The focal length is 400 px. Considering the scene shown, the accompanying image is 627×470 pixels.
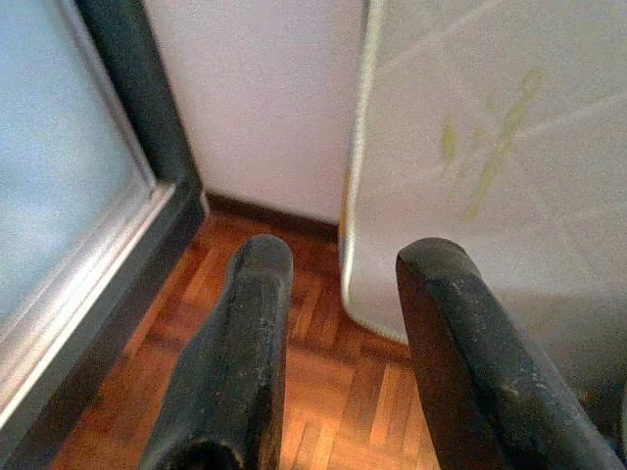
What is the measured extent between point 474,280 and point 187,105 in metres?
0.677

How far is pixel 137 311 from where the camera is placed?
2.418 ft

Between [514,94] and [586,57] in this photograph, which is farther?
[514,94]

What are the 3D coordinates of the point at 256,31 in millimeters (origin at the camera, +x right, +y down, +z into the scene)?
(-78, -255, 501)

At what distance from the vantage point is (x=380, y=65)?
12.66 inches

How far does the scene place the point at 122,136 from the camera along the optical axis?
2.247 feet

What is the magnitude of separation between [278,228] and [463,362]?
0.812 metres

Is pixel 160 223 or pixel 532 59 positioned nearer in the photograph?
pixel 532 59

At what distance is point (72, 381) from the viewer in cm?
61.4

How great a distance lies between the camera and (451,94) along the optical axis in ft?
1.060

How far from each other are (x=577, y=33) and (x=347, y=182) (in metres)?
0.242

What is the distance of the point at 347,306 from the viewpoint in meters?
0.692

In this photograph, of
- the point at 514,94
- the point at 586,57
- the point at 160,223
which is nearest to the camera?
the point at 586,57

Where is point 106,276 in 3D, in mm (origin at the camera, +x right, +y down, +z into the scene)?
(-353, 72, 663)

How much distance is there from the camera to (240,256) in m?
0.091

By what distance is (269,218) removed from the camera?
85.1 centimetres

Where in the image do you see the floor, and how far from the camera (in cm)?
(343,393), 66.9 cm

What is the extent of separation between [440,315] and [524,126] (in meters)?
0.314
